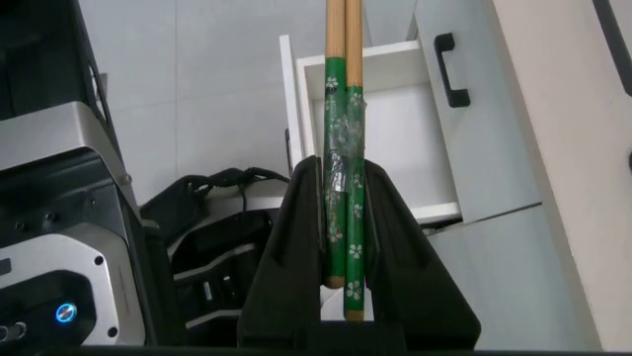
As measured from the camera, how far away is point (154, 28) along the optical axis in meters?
1.38

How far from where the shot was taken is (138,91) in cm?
132.9

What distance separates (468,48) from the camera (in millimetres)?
368

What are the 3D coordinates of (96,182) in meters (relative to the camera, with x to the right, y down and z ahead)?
(-0.221, 0.007, 0.328)

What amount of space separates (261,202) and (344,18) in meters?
0.76

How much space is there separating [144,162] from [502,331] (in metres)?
1.26

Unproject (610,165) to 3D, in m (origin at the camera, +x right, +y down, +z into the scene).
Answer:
(0.248, -0.008, 0.268)

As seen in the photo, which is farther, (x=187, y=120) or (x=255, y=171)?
(x=187, y=120)

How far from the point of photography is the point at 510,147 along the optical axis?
0.31 metres

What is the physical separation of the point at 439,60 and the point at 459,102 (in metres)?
0.08

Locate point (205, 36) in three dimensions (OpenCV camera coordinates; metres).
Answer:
(-0.446, -0.577, 1.335)

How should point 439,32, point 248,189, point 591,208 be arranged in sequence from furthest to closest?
point 248,189
point 439,32
point 591,208

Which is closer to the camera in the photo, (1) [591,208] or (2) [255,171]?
(1) [591,208]

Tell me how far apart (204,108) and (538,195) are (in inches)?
47.13

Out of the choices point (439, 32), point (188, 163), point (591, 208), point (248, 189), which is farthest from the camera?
point (188, 163)

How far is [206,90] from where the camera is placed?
4.191 ft

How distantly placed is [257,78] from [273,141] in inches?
10.67

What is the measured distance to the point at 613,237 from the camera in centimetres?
25.5

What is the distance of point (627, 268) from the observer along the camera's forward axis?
249 mm

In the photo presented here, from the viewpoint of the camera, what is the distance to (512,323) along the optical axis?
365mm

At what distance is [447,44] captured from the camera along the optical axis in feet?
1.37

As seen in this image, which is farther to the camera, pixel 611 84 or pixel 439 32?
pixel 439 32

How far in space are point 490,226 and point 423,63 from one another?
1.222 feet
